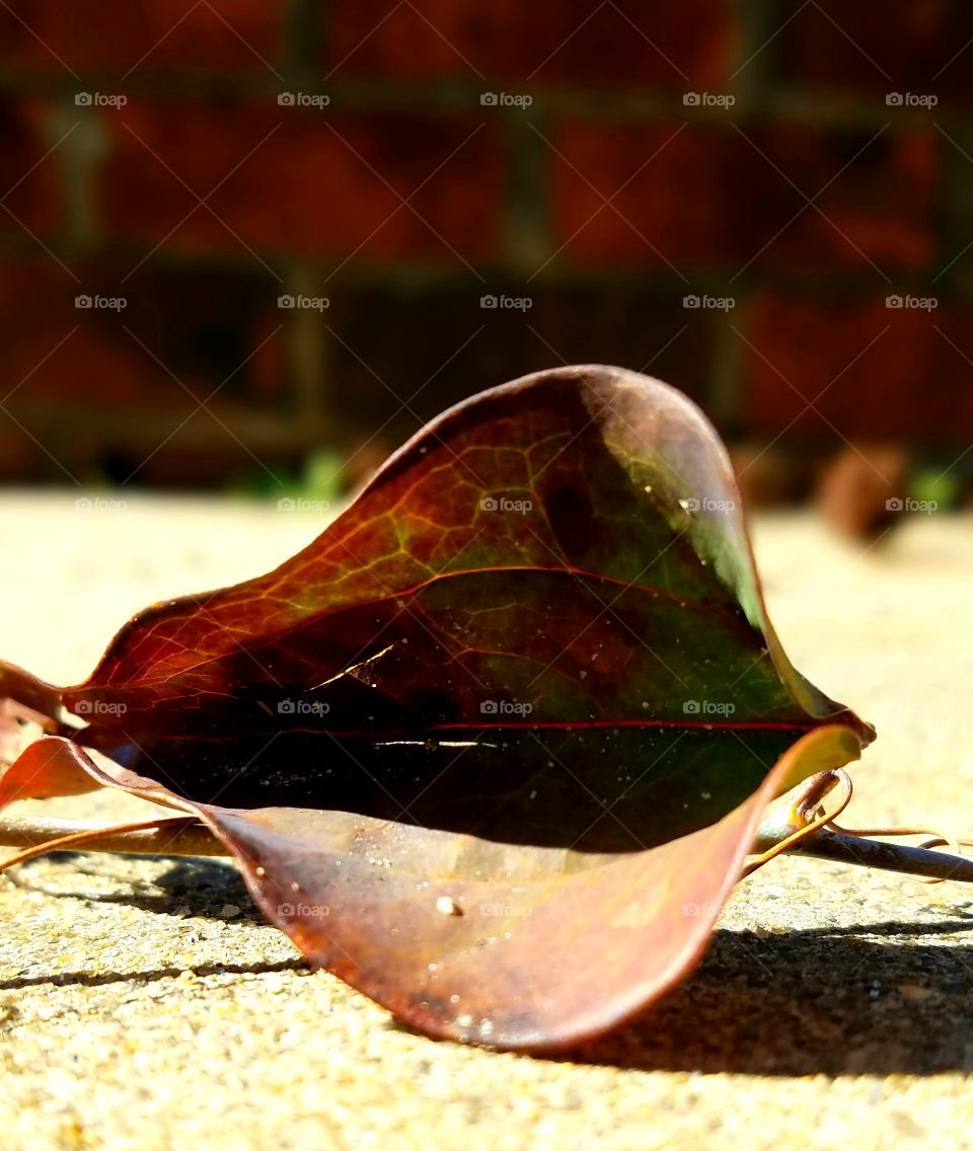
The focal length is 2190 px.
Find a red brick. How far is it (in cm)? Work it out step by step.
Location: (303, 180)
Edges: (102, 174), (500, 192)
Size in pixels = sqrt((500 - 102)^2 + (192 - 174)^2) = 398 px
Real size: about 20.0 cm
Distance from the camera = focal length * real size / size in pixels = 2190 * 20.0 / 398 = 110.1 cm
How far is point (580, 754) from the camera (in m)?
0.495
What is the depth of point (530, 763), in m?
0.495
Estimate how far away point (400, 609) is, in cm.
49.5
